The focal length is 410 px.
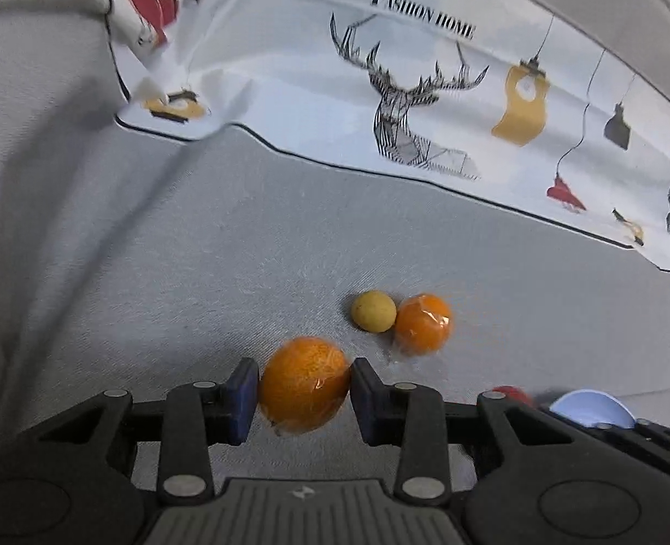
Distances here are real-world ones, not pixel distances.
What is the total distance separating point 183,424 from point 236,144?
25.8 cm

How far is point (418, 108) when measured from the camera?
0.416 m

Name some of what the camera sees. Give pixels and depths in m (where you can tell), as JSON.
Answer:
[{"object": "grey cloth", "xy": [154, 276], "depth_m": 0.227}, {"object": "pale blue bowl", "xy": [590, 410], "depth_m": 0.272}, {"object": "red fruit", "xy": [512, 392]}, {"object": "small yellow fruit", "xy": [372, 311], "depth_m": 0.253}, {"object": "wrapped orange", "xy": [423, 323], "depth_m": 0.246}]

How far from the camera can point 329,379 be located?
0.461 ft

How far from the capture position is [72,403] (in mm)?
169

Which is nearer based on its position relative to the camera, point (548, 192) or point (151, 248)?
point (151, 248)

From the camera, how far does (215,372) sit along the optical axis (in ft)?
0.698

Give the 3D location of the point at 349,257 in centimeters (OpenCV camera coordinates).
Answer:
(1.0, -1.1, 29.2)

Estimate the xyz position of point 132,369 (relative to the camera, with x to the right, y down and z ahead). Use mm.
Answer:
(-107, 52, 194)

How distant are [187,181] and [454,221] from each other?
0.756 ft

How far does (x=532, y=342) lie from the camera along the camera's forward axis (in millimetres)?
311

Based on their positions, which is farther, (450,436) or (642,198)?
(642,198)

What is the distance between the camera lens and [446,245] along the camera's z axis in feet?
1.103

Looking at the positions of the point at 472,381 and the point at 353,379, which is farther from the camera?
the point at 472,381

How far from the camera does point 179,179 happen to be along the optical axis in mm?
263

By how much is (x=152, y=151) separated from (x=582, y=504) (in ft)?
1.048

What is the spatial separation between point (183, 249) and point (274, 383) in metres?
0.137

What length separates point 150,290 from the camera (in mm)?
221
